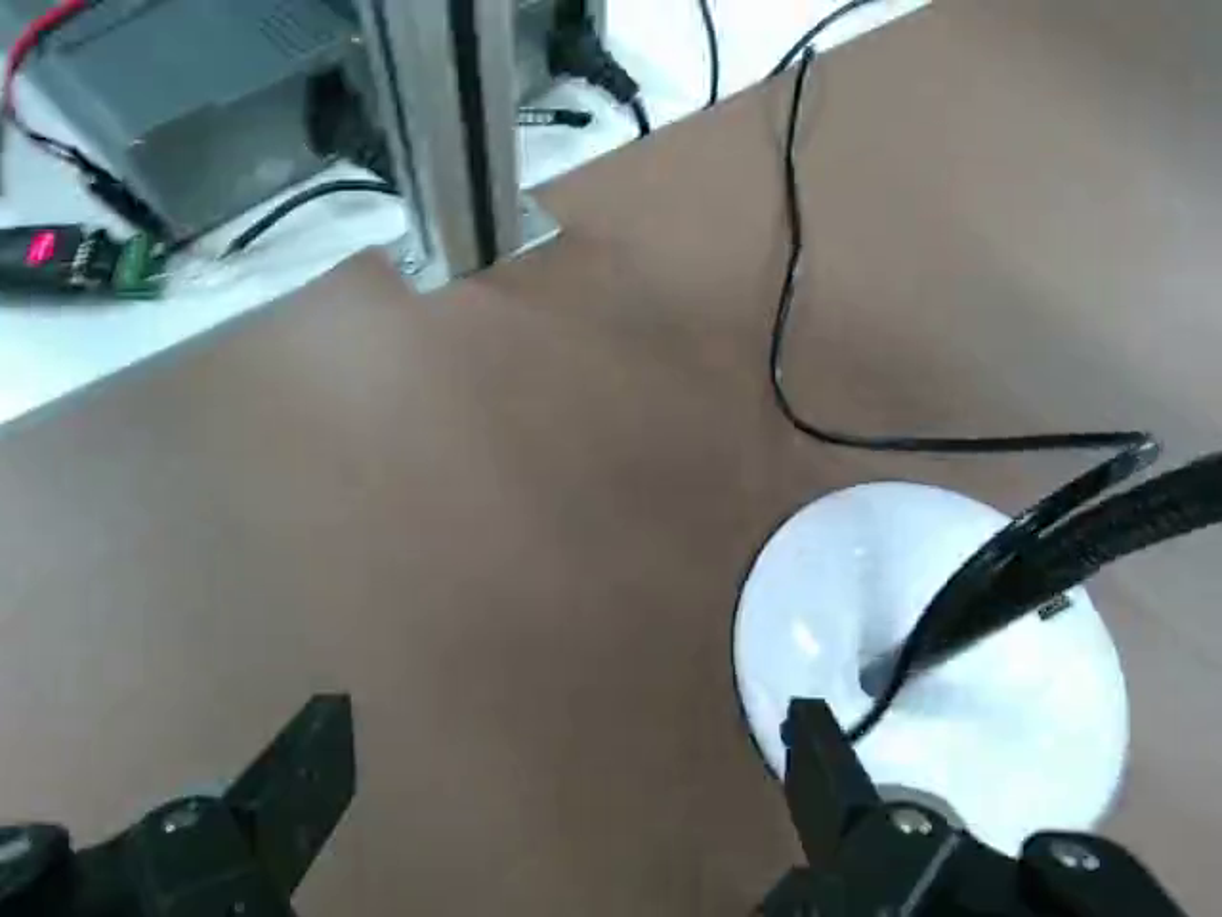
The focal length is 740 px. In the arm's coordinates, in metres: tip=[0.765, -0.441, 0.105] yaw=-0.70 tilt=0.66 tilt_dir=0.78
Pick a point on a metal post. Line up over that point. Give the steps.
Metal post: at (449, 136)
Going straight down, the gripper lands at: (571, 777)
Offset right in the image ≈ -0.054 m
Offset up in the image ≈ 0.210 m
Image right, in the arm's axes = (cos(yaw), sin(yaw)) = (cos(-0.70), sin(-0.70)) = (0.765, -0.644)
Image up, in the arm's axes = (-sin(yaw), cos(yaw)) = (0.644, 0.765)
Move = offset right × image right + offset up × image up = -0.054 × (0.765, -0.644) + 0.210 × (0.644, 0.765) = (0.094, 0.195) m
Target = tip + move = (0.765, -0.441) + (0.094, 0.195) = (0.859, -0.246) m
Length of the move = √(0.094² + 0.195²) = 0.216 m
Lined up before moving (within 0.02 m)? 0.216 ≥ 0.02, so no
